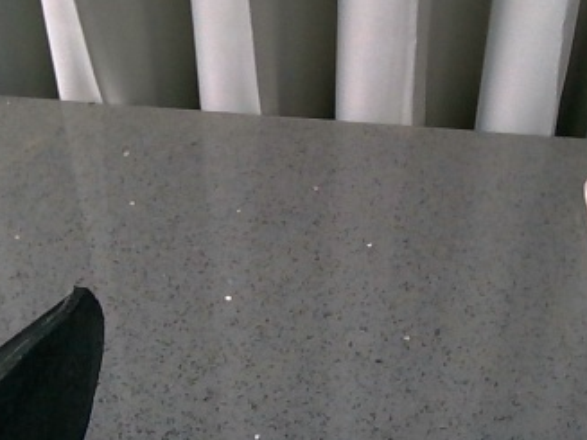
Is the surface at column 230, row 180 nearer than 90 cm to the camera or not?
Yes.

Who is nearer to the camera, the surface at column 236, row 130 or the surface at column 198, row 259?
The surface at column 198, row 259.

Which is more close to camera, the surface at column 169, row 245 or the surface at column 349, row 101?
The surface at column 169, row 245.

Camera-to-surface at column 338, row 173 range in centimeters?
Roughly 58.7 cm.

From where this photo was taken, how far away is the surface at column 133, row 149 in centimeters?
Roughly 62.2 cm.

Estimate how far the surface at column 133, row 149 lies from the surface at column 169, row 245 in the physical scene. Measure in centimeters.
Roughly 14.5 cm.

